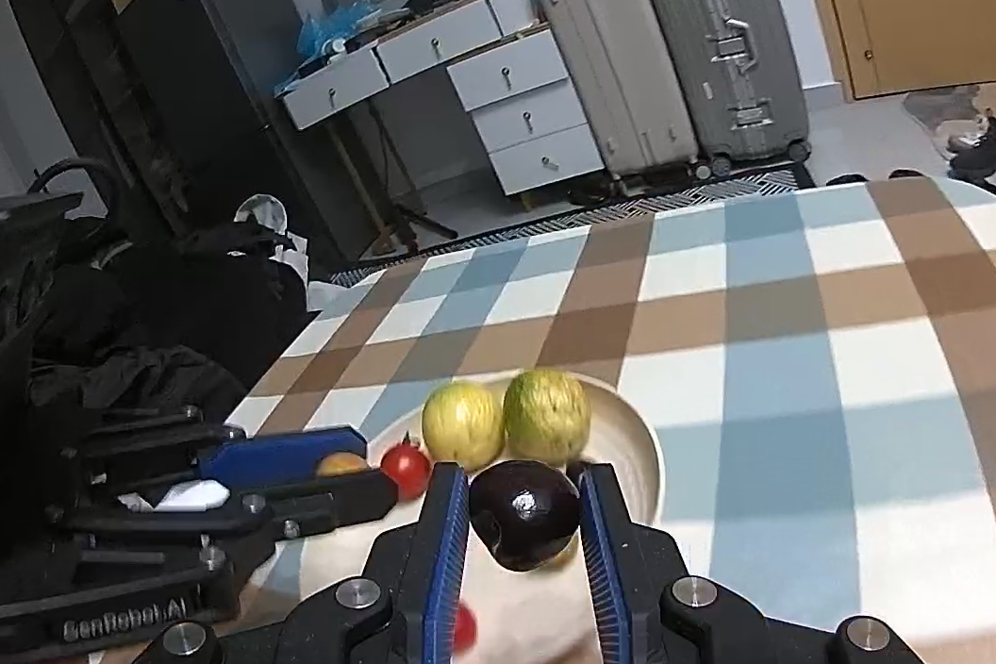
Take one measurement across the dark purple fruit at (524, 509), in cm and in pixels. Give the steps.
True size ≈ 2.6 cm
Edge pixels: (524, 459), (524, 572)
Apparent size = 572 - 459 = 113 px
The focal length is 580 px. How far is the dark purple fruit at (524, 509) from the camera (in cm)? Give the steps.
Distance = focal length × true size / apparent size = 580 × 2.6 / 113 = 13.3 cm
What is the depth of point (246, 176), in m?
2.12
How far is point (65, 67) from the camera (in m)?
2.06
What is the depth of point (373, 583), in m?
0.08
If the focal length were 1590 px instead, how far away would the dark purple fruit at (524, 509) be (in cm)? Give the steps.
Distance = focal length × true size / apparent size = 1590 × 2.6 / 113 = 36.6 cm
